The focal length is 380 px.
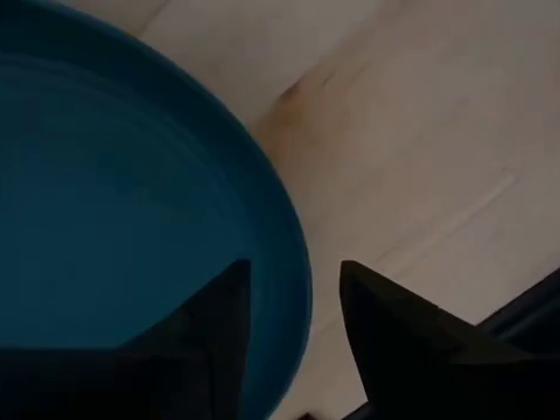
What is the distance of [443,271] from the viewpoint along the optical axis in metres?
0.18

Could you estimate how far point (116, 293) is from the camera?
150mm

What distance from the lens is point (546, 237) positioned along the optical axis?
0.575 feet

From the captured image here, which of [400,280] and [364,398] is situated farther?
[364,398]

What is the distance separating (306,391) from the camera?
0.647 feet

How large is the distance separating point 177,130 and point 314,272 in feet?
0.28

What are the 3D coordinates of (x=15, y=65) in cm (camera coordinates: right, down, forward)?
(-8.2, -4.5, 11.3)

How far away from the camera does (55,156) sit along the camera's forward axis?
0.418 ft

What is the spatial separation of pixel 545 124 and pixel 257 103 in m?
0.12

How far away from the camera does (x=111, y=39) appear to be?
0.11 meters

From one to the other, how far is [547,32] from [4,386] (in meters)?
0.18

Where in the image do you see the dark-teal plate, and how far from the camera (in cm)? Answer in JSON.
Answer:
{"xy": [65, 222], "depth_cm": 13.7}

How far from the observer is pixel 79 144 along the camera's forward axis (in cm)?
12.7

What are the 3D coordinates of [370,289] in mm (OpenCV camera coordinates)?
(20, 17, 83)

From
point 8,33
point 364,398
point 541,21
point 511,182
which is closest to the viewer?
point 8,33

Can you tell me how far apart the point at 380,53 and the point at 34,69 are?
114 mm

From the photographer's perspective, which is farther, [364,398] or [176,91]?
[364,398]

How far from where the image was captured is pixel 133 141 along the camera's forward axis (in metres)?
0.13
